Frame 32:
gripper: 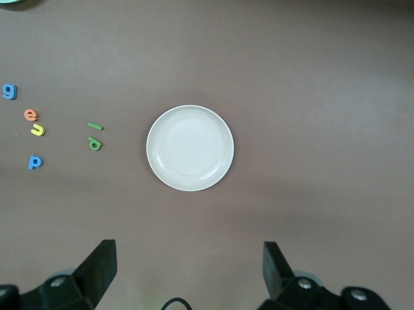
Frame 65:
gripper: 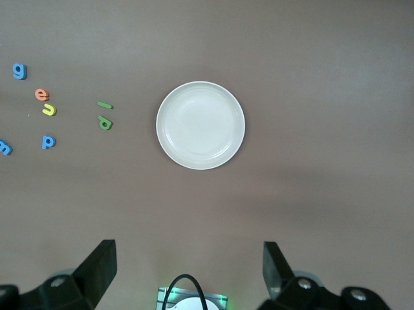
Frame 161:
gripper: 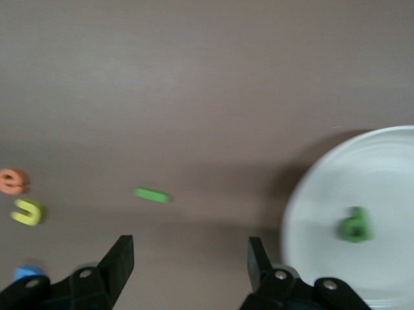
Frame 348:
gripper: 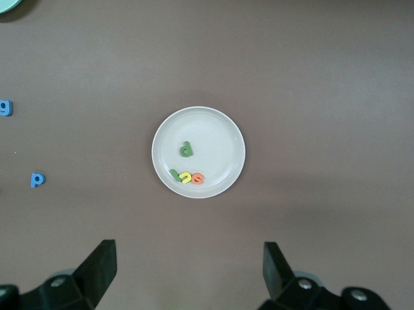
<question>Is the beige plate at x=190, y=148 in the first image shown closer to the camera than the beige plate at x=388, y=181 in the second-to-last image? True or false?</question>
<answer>false</answer>
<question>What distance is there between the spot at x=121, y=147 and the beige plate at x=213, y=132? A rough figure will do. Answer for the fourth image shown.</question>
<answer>~206 millimeters</answer>
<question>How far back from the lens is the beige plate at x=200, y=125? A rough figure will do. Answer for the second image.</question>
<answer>~578 millimeters</answer>
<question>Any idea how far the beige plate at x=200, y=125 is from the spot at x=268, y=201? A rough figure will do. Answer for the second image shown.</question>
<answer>~254 millimeters</answer>
